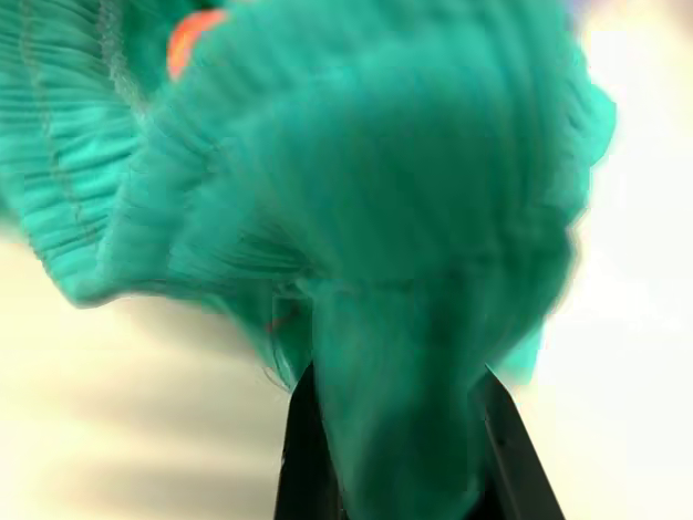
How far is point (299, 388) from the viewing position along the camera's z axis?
6.7 cm

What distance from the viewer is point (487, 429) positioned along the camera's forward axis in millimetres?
65

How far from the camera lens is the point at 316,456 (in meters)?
0.060

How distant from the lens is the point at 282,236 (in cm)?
6.5

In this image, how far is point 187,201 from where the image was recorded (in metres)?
0.070

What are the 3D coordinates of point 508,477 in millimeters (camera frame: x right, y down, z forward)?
(22, 30, 60)

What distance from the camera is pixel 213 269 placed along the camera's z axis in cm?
7.4

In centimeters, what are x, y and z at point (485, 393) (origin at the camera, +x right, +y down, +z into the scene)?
(2.1, 2.1, 6.8)

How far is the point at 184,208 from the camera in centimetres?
7.1

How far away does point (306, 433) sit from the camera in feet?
0.205

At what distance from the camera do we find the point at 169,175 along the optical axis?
2.68 inches

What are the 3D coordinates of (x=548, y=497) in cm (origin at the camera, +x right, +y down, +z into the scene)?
(2.7, 3.2, 5.9)
